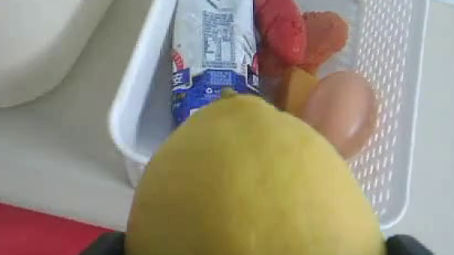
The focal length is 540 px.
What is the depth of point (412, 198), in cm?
36.3
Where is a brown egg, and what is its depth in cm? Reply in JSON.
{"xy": [340, 105], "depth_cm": 29.3}
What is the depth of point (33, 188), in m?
0.310
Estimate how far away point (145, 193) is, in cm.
10.7
